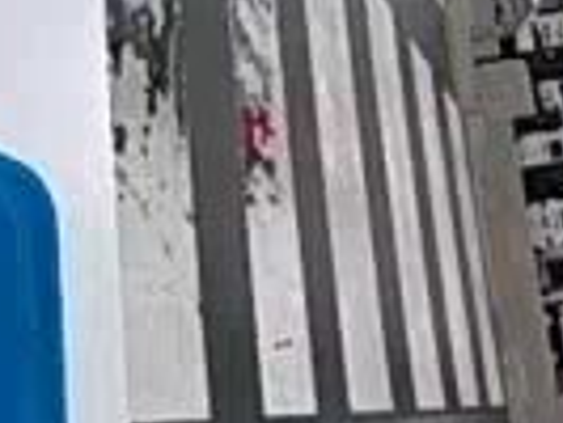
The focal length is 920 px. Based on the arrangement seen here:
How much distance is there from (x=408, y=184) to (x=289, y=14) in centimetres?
157.3

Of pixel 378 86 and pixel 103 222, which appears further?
pixel 378 86

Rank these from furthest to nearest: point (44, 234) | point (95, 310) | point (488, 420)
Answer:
point (488, 420), point (95, 310), point (44, 234)

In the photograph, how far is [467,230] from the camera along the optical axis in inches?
245.63

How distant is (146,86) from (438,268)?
3.040 m

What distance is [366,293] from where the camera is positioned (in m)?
3.757

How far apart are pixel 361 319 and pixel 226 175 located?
1.139 metres

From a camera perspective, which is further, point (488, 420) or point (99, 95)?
point (488, 420)

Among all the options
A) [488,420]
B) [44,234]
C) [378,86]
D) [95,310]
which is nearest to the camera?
[44,234]

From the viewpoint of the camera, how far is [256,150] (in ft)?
9.654

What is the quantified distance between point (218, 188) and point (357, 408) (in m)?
1.170

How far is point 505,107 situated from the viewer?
23.145 ft

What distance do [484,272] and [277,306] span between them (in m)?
4.015

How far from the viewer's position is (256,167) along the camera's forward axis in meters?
2.920

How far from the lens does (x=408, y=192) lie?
187.32 inches

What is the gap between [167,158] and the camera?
2410 millimetres

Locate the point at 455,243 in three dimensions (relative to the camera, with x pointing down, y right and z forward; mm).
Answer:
(200, 1078, 5685)

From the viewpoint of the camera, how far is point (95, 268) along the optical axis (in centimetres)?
61.3

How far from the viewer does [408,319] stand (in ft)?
14.112

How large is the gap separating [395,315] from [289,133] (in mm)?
1227

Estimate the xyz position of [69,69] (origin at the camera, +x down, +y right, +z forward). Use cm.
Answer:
(-8.9, -12.6, 62.4)

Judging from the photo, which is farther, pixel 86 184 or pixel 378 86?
pixel 378 86

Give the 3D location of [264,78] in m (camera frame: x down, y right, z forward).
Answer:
(-0.440, -0.042, 3.132)
